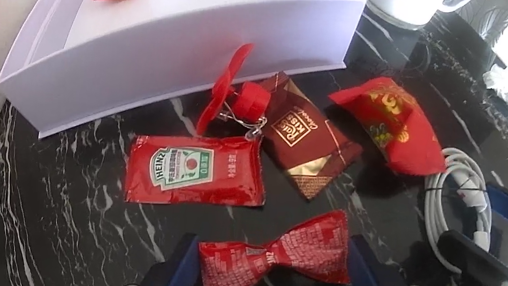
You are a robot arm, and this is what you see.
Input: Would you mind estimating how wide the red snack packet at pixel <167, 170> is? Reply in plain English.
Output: That'd be about 3.4cm.
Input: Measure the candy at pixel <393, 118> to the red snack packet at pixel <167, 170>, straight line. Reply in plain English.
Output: Roughly 12.2cm.
